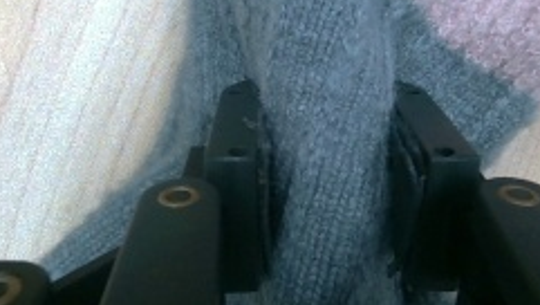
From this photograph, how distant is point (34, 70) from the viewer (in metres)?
0.118

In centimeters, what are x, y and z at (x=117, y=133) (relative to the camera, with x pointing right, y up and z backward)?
(-3.6, 0.5, -11.7)

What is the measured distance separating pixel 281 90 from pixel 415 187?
28 millimetres

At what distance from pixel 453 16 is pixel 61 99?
0.090 meters

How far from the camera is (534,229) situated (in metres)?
0.063

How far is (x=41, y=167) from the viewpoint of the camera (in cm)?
11.6

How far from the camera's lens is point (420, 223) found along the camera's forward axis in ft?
0.246

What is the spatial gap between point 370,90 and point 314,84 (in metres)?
0.010

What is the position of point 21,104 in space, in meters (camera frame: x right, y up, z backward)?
(-0.059, 0.012, -0.117)

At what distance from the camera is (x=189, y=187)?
0.073m

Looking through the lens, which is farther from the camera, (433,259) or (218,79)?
(218,79)

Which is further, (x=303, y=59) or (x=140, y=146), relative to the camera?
(x=140, y=146)

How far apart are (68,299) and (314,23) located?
0.057 metres

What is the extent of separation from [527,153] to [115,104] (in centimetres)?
10.1

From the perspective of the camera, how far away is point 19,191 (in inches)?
4.56

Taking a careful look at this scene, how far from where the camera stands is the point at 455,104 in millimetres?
98

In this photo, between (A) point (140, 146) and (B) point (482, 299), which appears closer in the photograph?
(B) point (482, 299)

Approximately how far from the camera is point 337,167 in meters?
0.080

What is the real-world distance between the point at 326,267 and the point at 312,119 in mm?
24

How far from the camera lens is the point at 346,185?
3.14 inches

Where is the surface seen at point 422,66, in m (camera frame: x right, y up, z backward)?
(0.031, 0.017, -0.097)
